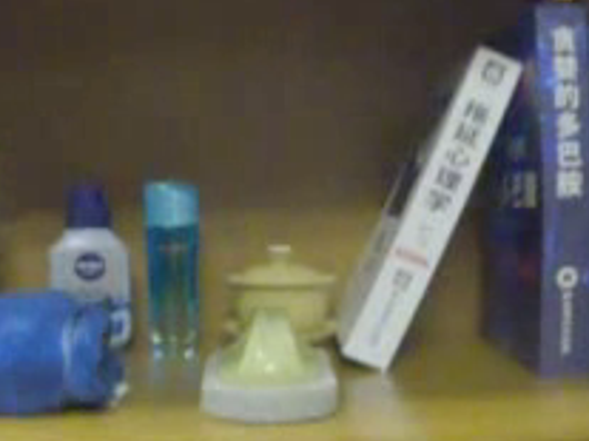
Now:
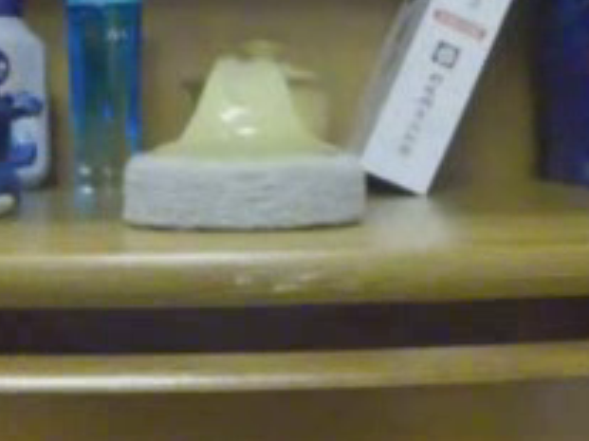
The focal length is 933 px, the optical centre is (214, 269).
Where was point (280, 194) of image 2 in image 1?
[290, 405]
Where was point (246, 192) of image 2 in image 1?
[270, 404]
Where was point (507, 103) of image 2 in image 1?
[462, 279]
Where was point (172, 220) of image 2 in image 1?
[228, 416]
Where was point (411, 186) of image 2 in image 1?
[378, 365]
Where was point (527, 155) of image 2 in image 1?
[476, 315]
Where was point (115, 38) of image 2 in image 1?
[179, 250]
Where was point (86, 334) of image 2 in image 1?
out of view
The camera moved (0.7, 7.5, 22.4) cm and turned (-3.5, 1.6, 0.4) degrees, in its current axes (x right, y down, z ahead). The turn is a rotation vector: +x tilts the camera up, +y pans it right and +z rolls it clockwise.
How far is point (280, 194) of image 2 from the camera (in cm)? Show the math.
In image 1: (290, 405)
Lens distortion: too large to triangulate
Estimated depth ≈ 25.7 cm
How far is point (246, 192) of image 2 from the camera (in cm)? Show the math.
In image 1: (270, 404)
Lens distortion: too large to triangulate
Estimated depth ≈ 25.6 cm
